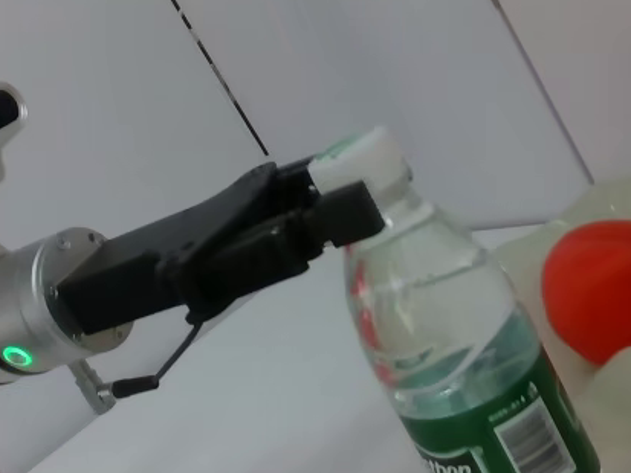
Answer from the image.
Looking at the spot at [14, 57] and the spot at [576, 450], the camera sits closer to the spot at [576, 450].
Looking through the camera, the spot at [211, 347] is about 89.8 cm away.
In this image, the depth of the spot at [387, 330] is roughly 33.6 cm.
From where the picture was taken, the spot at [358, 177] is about 32.6 cm away.
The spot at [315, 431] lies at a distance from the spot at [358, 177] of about 31.3 cm.
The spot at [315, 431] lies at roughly 60.2 cm from the camera.
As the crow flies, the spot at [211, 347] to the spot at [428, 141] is 30.1 cm.
